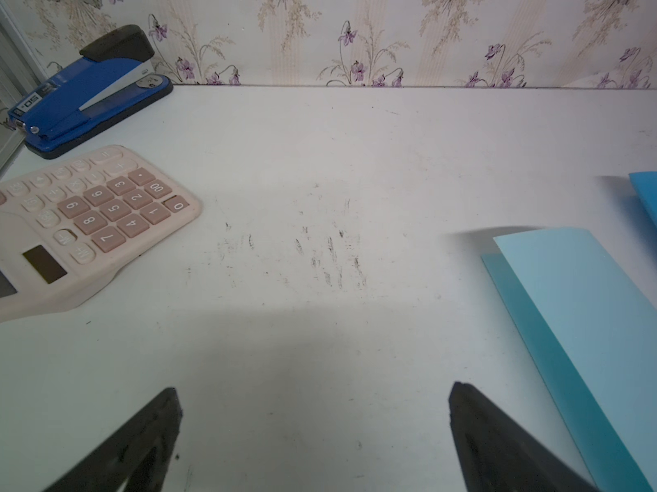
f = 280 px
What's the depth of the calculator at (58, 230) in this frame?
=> 18.7 cm
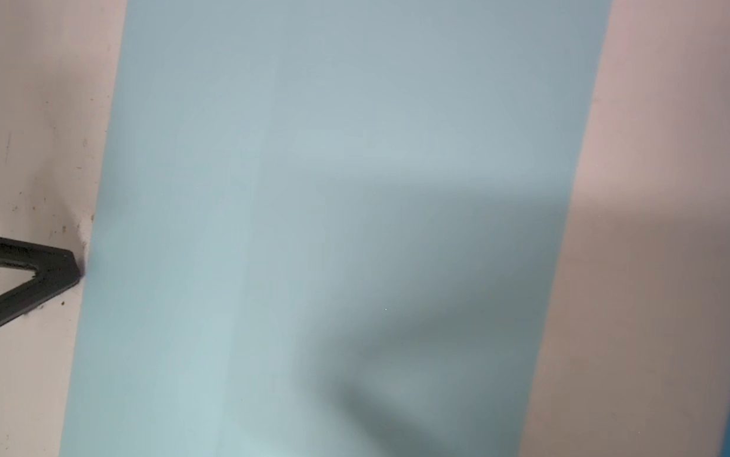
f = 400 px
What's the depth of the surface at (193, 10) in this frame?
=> 17.9 cm
